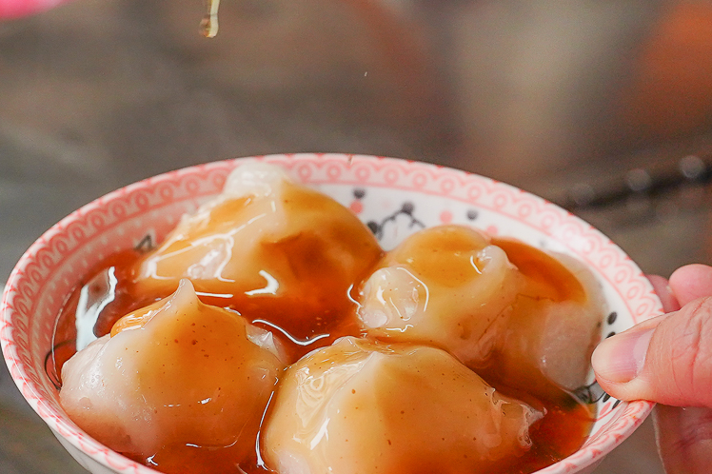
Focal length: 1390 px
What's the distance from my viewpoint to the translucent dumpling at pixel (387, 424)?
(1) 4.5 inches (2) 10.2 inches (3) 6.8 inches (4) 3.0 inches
(2) 10.2 inches

